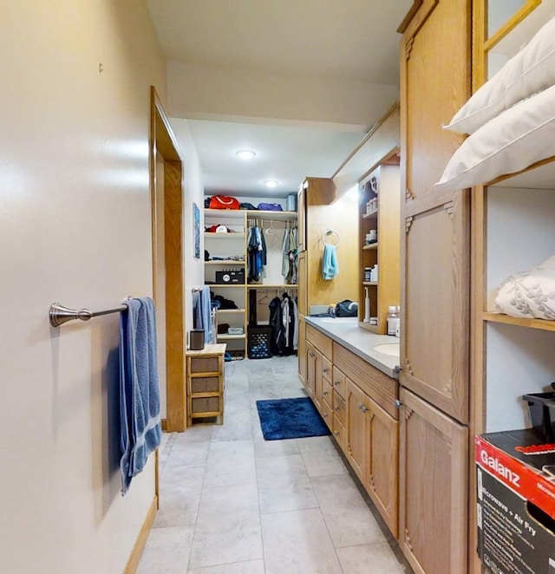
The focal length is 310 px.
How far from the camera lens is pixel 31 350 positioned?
2.31 ft

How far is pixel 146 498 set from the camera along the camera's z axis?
1591 mm

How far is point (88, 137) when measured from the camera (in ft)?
3.17

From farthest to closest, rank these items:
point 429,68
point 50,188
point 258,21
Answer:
point 258,21 → point 429,68 → point 50,188

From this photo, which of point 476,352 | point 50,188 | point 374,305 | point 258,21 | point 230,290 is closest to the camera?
point 50,188

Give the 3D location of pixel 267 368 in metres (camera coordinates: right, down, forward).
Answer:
(-0.14, 1.17, 4.48)

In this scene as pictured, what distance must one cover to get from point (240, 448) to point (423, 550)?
4.85 ft

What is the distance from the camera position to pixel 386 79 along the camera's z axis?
2.24 metres

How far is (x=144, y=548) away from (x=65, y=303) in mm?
1351

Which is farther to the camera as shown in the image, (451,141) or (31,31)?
(451,141)

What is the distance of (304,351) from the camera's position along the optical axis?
3.49 meters

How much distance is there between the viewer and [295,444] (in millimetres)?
2436

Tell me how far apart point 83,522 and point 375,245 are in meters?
2.36

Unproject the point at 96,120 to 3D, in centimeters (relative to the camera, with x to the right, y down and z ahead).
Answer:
(-59, -54, 103)

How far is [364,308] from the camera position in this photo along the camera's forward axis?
269 centimetres

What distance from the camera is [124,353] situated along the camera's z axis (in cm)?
112

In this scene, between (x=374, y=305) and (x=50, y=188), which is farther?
(x=374, y=305)

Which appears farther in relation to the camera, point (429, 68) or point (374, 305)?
point (374, 305)

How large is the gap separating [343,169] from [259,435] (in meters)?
2.50

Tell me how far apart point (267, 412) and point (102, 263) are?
2360 mm

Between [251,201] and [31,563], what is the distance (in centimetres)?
528

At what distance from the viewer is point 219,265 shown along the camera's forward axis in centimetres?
535

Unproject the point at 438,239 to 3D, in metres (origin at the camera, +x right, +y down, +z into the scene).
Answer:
(0.57, -0.17, 1.11)
